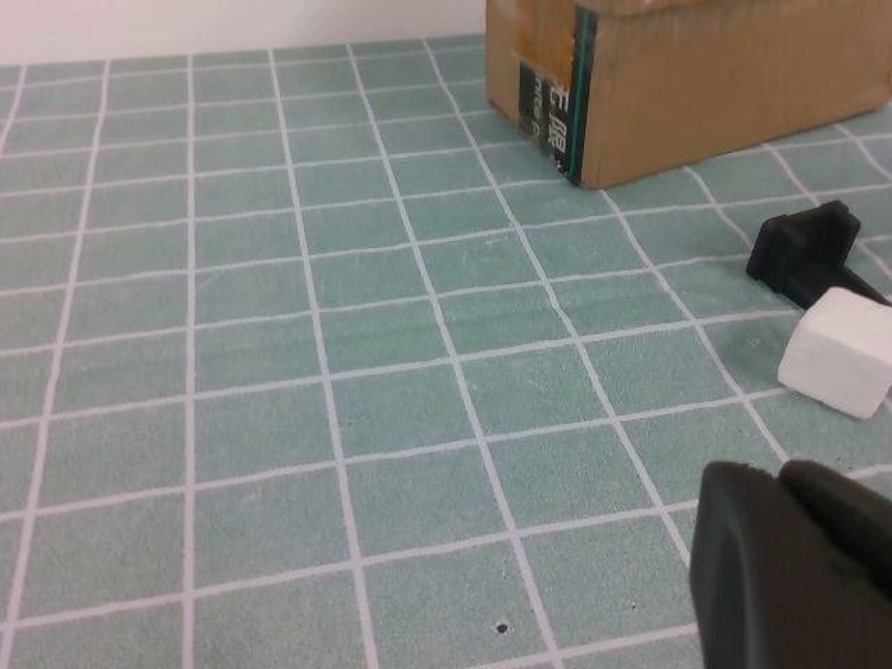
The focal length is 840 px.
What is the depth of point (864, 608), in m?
0.07
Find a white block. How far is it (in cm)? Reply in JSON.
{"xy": [838, 358], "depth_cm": 28.7}
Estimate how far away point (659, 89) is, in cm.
38.1
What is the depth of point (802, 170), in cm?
42.0
